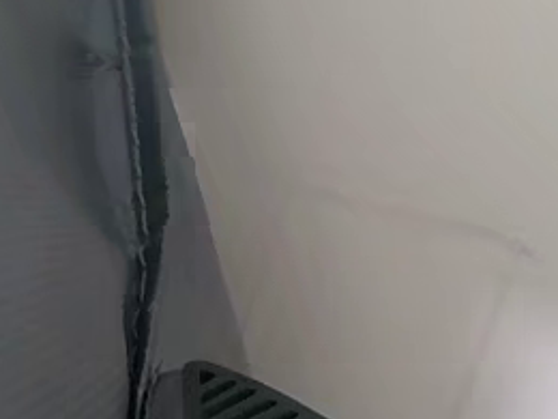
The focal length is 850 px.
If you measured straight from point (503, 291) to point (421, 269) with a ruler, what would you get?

Around 2.0 cm.

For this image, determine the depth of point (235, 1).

Around 24.6 cm.

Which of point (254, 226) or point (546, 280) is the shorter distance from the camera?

Point (546, 280).

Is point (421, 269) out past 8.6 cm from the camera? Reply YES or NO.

YES.

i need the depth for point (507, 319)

Around 17.1 cm.

